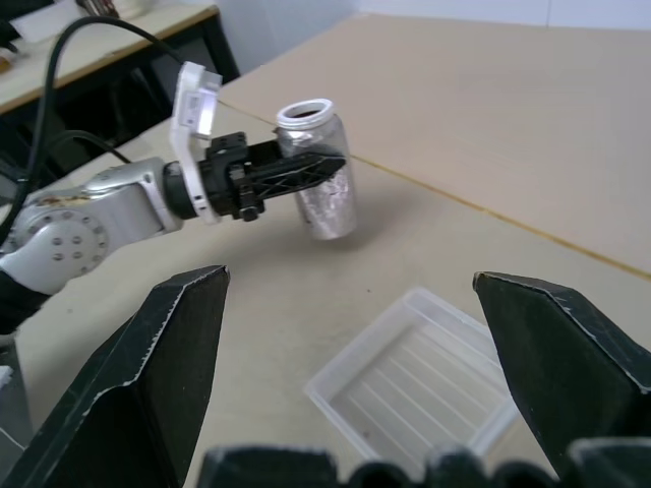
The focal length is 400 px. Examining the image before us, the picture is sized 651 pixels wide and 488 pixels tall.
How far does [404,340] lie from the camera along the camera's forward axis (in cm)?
30.1

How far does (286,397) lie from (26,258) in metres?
0.21

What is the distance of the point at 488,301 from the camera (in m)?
0.10

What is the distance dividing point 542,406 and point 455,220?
0.32 m

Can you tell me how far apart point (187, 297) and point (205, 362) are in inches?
0.71

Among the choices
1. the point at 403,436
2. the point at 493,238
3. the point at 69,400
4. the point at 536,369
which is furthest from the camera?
the point at 493,238

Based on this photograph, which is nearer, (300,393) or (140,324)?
(140,324)

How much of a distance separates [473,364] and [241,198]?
0.697 feet

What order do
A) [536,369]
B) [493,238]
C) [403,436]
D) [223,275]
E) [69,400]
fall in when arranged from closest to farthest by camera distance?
[69,400] < [536,369] < [223,275] < [403,436] < [493,238]

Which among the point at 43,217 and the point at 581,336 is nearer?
the point at 581,336

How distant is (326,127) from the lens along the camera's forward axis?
1.046 feet

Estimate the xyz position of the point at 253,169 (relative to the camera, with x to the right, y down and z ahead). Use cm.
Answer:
(-5.3, -6.0, 32.0)

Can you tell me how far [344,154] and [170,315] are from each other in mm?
284

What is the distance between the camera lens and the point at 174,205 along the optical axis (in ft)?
1.09

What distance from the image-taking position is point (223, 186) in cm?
31.9

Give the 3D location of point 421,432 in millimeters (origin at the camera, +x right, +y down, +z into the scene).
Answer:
(64, 118, 252)

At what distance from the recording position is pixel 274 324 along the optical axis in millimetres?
346

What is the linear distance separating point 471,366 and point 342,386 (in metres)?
0.09

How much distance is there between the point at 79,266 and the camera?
1.014 ft

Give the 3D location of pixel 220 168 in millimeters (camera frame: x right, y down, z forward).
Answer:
(-78, -60, 315)

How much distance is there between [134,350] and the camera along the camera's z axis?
0.06m

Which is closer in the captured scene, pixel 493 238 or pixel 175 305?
pixel 175 305

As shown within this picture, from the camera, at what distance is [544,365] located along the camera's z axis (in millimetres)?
74
